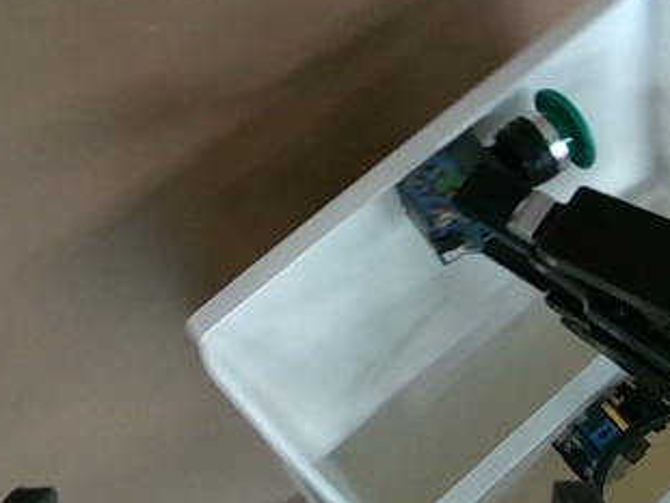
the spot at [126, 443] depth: 20 inches.
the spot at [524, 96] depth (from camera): 14 inches.
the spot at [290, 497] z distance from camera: 27 inches.
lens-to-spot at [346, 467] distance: 18 inches.
